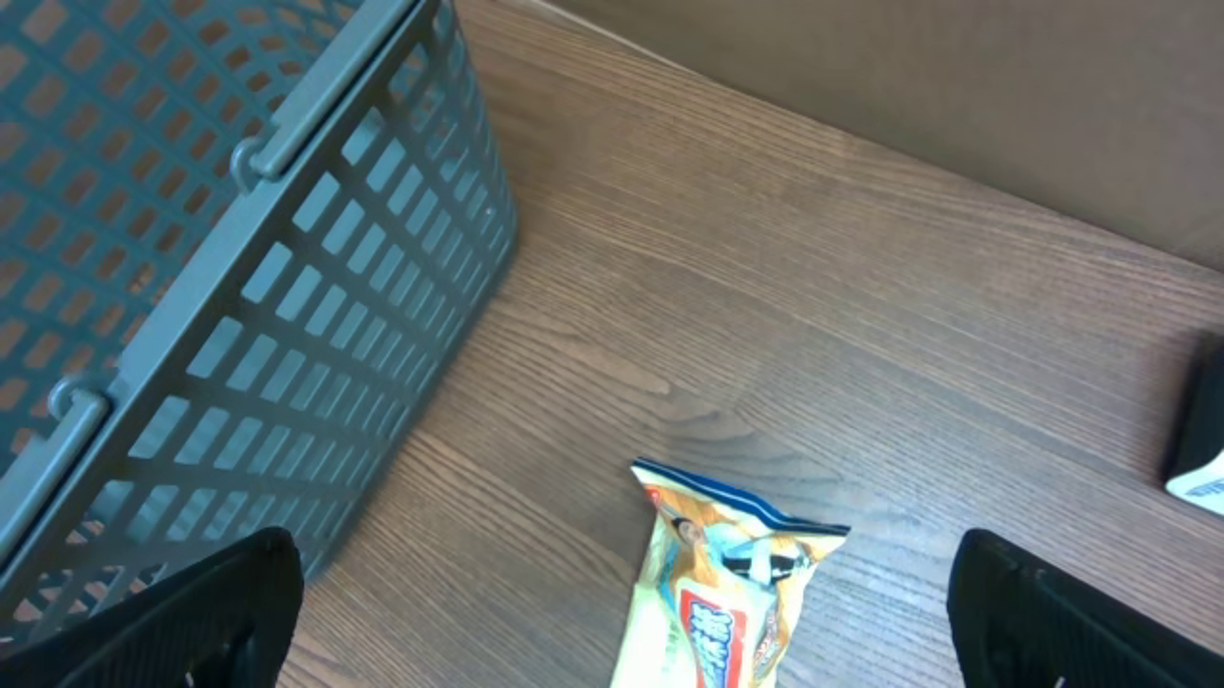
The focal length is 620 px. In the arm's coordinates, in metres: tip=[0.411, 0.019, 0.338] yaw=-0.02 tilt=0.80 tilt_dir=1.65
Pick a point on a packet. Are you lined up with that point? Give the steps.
Packet: at (733, 553)
Going straight down, the gripper lands at: (663, 565)
Offset right in the picture: about 0.042 m
Offset up in the picture: about 0.006 m
Picture right, in the arm's axes = (cos(yaw), sin(yaw)) = (cos(-0.02), sin(-0.02)) = (1.000, -0.020)
Picture up, in the arm's axes = (-sin(yaw), cos(yaw)) = (0.020, 1.000)
Move = offset right * picture right + offset up * picture up = 0.042 * (1.000, -0.020) + 0.006 * (0.020, 1.000) = (0.042, 0.005) m
Goal = tip + move = (0.411, 0.019) + (0.042, 0.005) = (0.453, 0.024) m
Distance to move = sqrt(0.042^2 + 0.005^2) = 0.042 m
Lined up (within 0.02 m)? 0.042 >= 0.02, so no
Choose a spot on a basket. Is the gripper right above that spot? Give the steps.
Basket: at (257, 207)
Going straight down, the gripper lands at: (663, 565)
Offset right in the picture: about -0.134 m
Offset up in the picture: about 0.119 m
Picture right, in the arm's axes = (cos(yaw), sin(yaw)) = (cos(-0.02), sin(-0.02)) = (1.000, -0.020)
Picture up, in the arm's axes = (-sin(yaw), cos(yaw)) = (0.020, 1.000)
Move = offset right * picture right + offset up * picture up = -0.134 * (1.000, -0.020) + 0.119 * (0.020, 1.000) = (-0.132, 0.122) m
Goal = tip + move = (0.411, 0.019) + (-0.132, 0.122) = (0.279, 0.141) m
Distance to move = sqrt((-0.132)^2 + 0.122^2) = 0.180 m
Lined up (within 0.02 m)? 0.180 >= 0.02, so no
